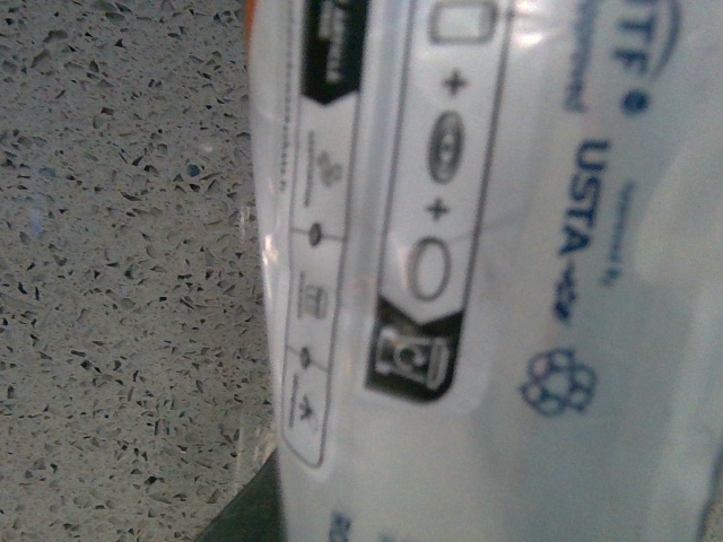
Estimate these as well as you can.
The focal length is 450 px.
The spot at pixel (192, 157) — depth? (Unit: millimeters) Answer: Seen from the camera, the spot at pixel (192, 157) lies at a depth of 105 mm.
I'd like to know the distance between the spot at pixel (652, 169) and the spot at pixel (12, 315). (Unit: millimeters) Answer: From the spot at pixel (652, 169) to the spot at pixel (12, 315) it is 122 mm.
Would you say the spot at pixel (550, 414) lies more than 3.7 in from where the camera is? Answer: no
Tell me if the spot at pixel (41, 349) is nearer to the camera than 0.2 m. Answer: yes
